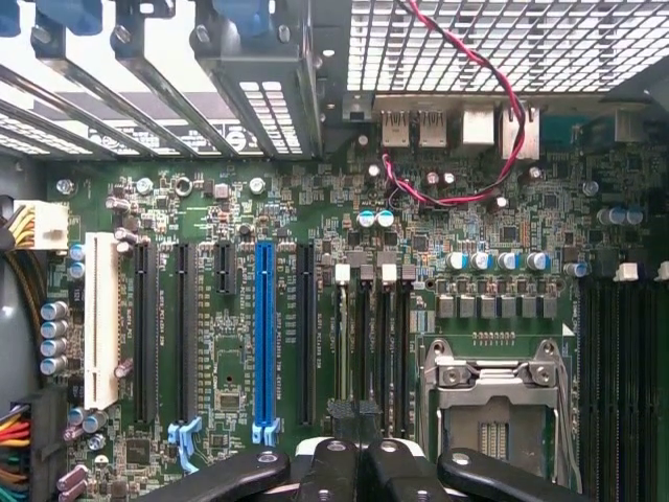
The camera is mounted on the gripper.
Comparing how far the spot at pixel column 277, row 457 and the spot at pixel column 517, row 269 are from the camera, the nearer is the spot at pixel column 277, row 457.
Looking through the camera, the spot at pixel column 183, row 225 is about 21.5cm away.
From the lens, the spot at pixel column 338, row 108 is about 19.2cm away.
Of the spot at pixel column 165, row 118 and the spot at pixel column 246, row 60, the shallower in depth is the spot at pixel column 246, row 60.
